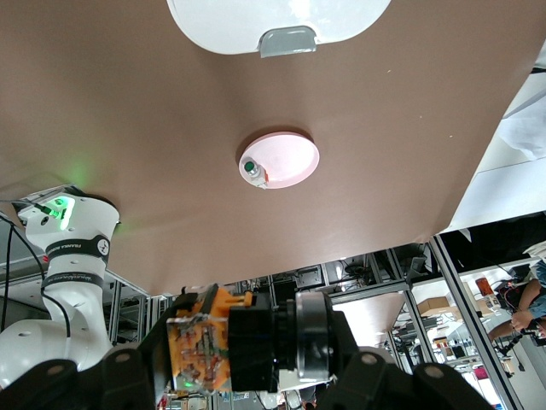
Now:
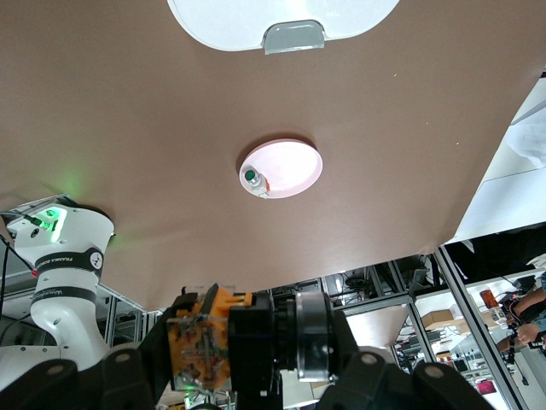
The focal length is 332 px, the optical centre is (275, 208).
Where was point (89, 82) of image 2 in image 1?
[95, 78]
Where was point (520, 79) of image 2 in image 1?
[512, 74]
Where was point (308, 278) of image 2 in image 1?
[308, 264]
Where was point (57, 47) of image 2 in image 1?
[65, 46]
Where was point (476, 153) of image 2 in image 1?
[470, 145]
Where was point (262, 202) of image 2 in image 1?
[261, 192]
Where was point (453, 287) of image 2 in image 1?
[447, 275]
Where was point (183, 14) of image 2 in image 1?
[184, 21]
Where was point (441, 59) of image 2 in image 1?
[434, 55]
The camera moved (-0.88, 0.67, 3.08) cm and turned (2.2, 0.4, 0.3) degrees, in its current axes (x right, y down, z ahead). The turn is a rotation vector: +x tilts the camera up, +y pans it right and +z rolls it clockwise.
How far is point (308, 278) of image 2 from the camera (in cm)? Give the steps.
Match in image 1: (308, 264)
Lens distortion: small
Without the rotation = (308, 264) rotated by (-2.2, -0.4, -0.3) degrees = (306, 277)
Parallax in x = 306 − 308 = -2 px, too small to triangulate
Estimated depth ≈ 125.0 cm
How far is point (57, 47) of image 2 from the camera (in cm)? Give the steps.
Match in image 1: (65, 46)
Lens distortion: small
Without the rotation = (65, 46) rotated by (-2.2, -0.4, -0.3) degrees = (65, 62)
Parallax in y = 62 − 47 = 15 px
Pixels from centre = 62 − 208 = -146 px
Depth = (focal length × move down − pixels from centre × move ahead) / parallax = (332 × 0.67 − (-146) × 3.08) / 15 = (222.44 − (-449.68)) / 15 = 672.12 / 15 = 44.8 cm
